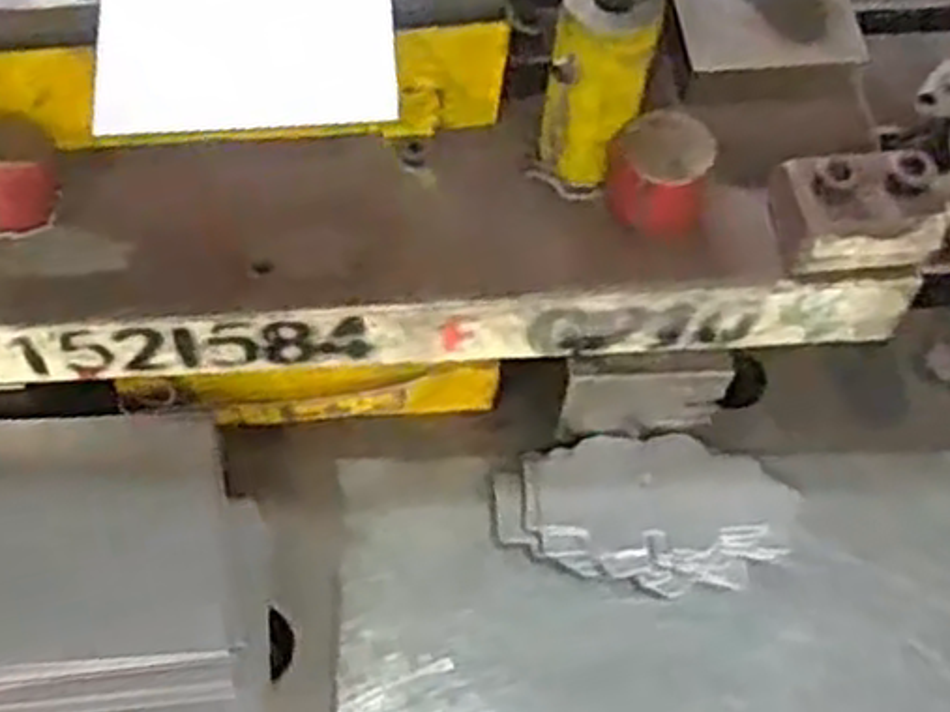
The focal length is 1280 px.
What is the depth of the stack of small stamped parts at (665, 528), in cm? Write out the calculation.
Endpoints: (492, 512), (800, 512)
Physical size ≈ 14.8 cm
Apparent size = 800 − 492 = 308 px
Depth = focal length × physical size / apparent size = 1280 × 14.8 / 308 = 61.5 cm
